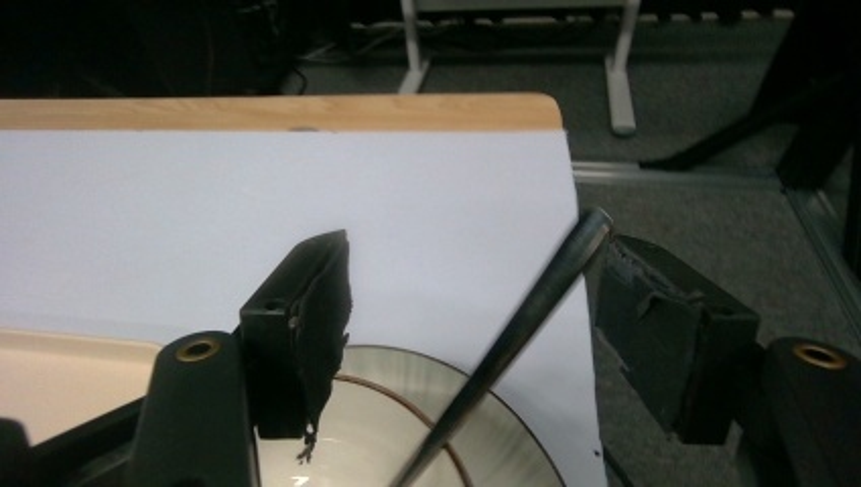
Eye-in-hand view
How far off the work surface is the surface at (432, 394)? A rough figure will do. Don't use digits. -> Twenty-nine millimetres.
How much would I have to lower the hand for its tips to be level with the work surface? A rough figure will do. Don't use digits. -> One hundred twenty-eight millimetres.
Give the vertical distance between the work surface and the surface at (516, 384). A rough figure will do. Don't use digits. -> Zero millimetres.
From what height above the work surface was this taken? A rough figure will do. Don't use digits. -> Two hundred fifteen millimetres.
